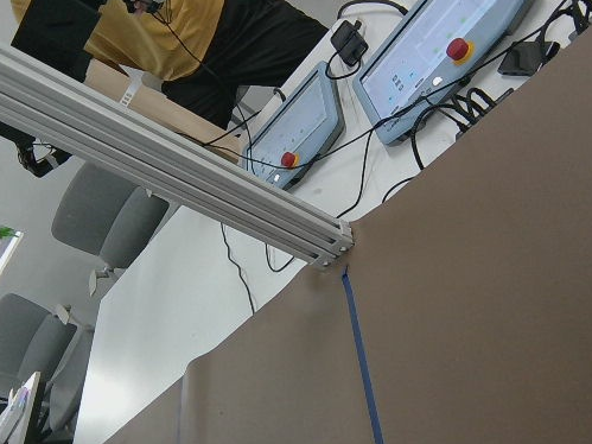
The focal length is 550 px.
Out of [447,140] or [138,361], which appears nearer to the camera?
[447,140]

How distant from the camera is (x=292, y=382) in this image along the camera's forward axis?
67.1 cm

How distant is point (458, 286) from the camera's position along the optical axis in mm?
524

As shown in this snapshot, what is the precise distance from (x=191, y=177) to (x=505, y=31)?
1.566 feet

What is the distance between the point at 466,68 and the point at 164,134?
0.443m

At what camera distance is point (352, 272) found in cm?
65.9

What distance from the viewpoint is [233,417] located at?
0.744 m

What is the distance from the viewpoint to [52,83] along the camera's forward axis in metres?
0.486

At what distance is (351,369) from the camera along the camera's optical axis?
59.5 centimetres

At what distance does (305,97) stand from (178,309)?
576mm

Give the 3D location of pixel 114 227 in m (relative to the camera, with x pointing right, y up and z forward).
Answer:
(-0.842, -0.025, 2.545)

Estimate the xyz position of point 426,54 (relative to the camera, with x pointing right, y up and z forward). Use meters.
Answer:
(0.202, 0.260, 0.851)

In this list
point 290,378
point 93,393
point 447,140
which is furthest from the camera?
point 93,393

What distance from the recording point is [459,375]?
1.588 ft

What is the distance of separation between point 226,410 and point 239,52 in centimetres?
112.6

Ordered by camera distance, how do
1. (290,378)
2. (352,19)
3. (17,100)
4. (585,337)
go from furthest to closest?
(352,19)
(290,378)
(17,100)
(585,337)

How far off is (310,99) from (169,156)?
62.2cm

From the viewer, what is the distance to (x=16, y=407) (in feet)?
7.216

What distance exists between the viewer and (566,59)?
1.735ft

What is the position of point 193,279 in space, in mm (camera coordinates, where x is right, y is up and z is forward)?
(-241, -136, 1295)

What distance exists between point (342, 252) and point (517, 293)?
25.0 cm

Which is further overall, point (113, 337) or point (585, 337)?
point (113, 337)

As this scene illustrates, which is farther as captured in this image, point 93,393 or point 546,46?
point 93,393
